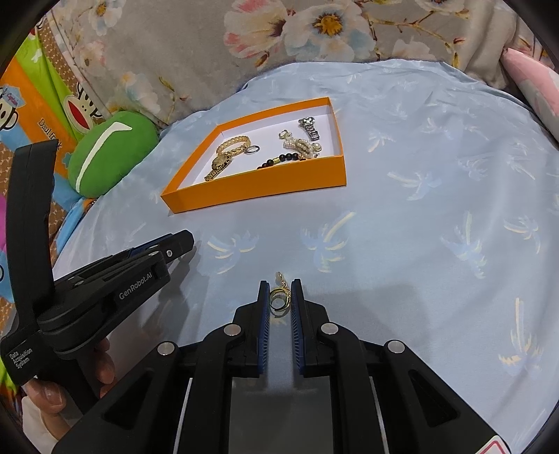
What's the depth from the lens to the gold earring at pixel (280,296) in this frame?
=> about 13.5 centimetres
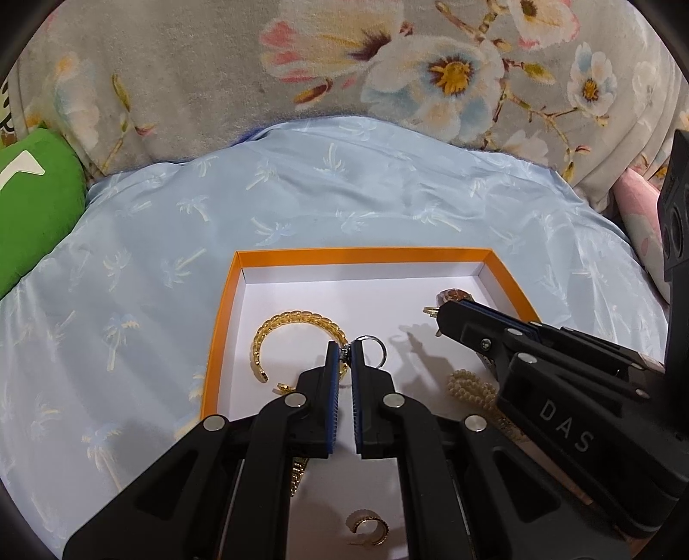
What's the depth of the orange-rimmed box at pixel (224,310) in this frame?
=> about 14.5 centimetres
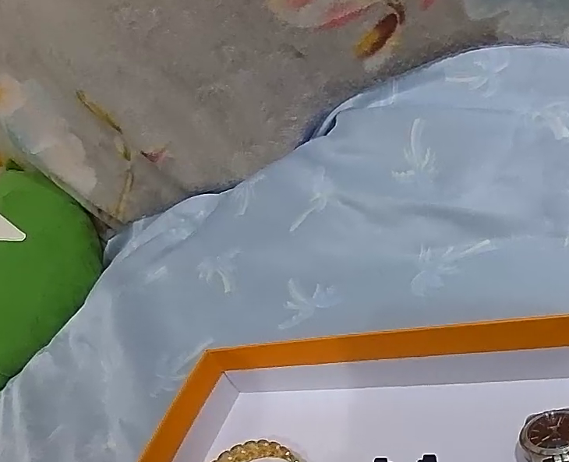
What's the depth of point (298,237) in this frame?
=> about 33.4 centimetres
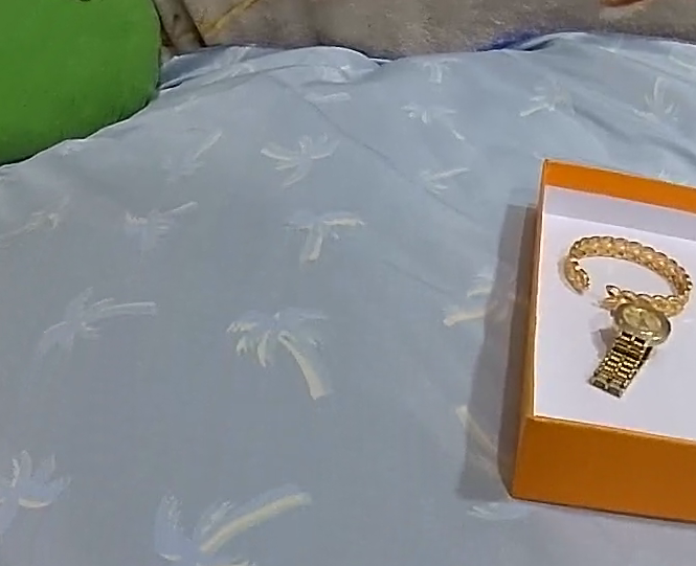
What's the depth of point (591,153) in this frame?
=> about 40.4 centimetres
